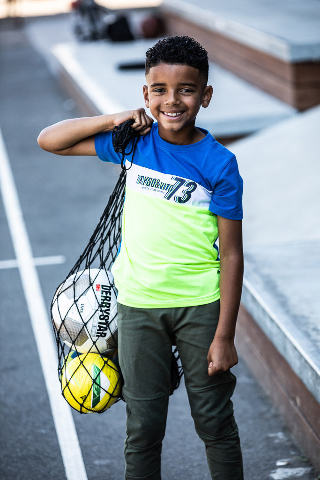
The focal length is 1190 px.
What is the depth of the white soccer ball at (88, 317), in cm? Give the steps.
Endpoints: (83, 270), (83, 353)
True size ≈ 35.6 cm
Apparent size = 353 − 270 = 83 px
Distance from the camera = focal length × true size ÷ apparent size = 1190 × 35.6 ÷ 83 = 510.4 cm
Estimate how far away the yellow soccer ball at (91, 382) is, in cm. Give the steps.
Endpoints: (91, 352), (91, 413)
True size ≈ 25.5 cm
Apparent size = 413 − 352 = 61 px
Distance from the camera = focal length × true size ÷ apparent size = 1190 × 25.5 ÷ 61 = 497.5 cm
